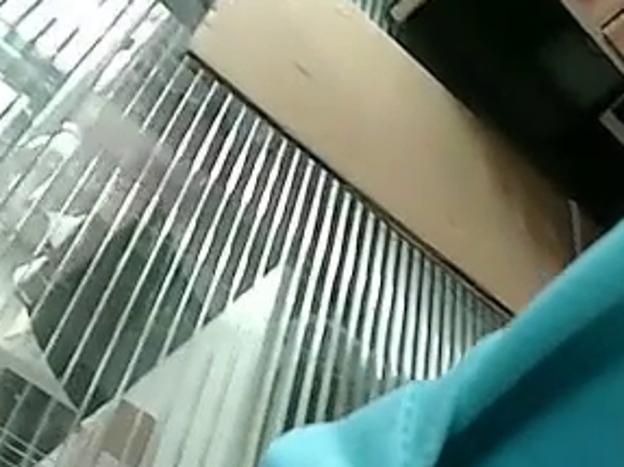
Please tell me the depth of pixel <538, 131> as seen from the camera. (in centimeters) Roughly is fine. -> 268 centimeters or so.
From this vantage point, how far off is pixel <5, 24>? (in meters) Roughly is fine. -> Approximately 1.62 meters.
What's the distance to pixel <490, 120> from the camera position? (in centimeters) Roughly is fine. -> Looks like 269 centimeters.
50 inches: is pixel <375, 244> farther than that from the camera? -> Yep
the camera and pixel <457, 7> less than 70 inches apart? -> Nope
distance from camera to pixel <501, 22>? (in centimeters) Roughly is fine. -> About 251 centimeters from the camera.
